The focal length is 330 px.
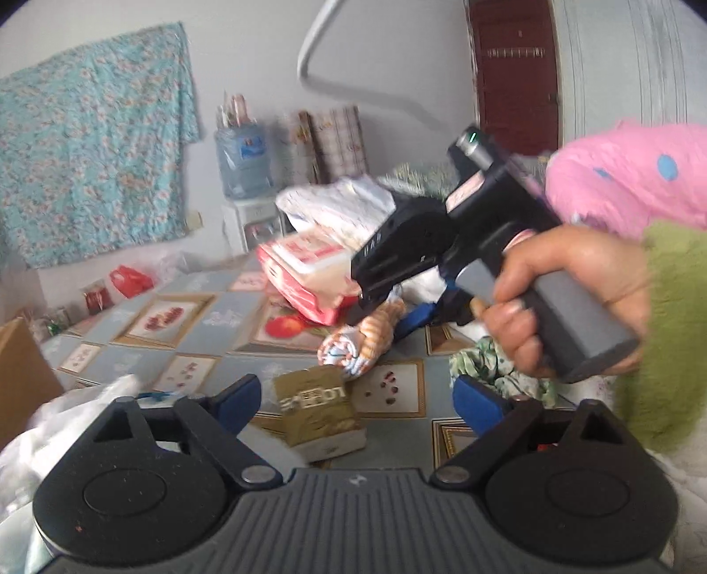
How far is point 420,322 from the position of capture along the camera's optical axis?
31.5 centimetres

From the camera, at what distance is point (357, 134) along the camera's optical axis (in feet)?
5.414

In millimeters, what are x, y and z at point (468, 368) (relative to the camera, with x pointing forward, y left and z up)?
(234, -83, -53)

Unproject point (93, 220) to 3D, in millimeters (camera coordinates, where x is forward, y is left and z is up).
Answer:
(1177, 1257, 362)

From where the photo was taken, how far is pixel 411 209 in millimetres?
224

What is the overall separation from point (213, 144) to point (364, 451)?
1648 millimetres

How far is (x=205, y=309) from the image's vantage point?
1.345 feet

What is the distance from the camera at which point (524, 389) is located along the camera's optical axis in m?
0.208

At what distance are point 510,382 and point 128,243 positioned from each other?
168.4 centimetres

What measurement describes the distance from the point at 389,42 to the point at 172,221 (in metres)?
1.693

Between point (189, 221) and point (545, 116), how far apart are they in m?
2.373

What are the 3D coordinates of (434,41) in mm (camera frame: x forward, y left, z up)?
(1802, -551, 1826)

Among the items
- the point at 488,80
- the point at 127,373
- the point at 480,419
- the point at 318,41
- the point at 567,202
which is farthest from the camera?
the point at 488,80

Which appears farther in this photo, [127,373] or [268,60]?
[268,60]

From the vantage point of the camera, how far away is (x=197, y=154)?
1390mm

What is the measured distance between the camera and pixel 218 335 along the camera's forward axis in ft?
1.178

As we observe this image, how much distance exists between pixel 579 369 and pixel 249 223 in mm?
1527

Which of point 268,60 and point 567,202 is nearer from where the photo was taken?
point 567,202

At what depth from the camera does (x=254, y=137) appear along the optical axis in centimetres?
134.8

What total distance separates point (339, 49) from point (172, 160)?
3.683 ft

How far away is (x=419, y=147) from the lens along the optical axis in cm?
205.0

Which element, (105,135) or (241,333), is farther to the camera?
(105,135)

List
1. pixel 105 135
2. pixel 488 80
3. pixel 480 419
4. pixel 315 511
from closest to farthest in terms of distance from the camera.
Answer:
pixel 315 511 → pixel 480 419 → pixel 105 135 → pixel 488 80
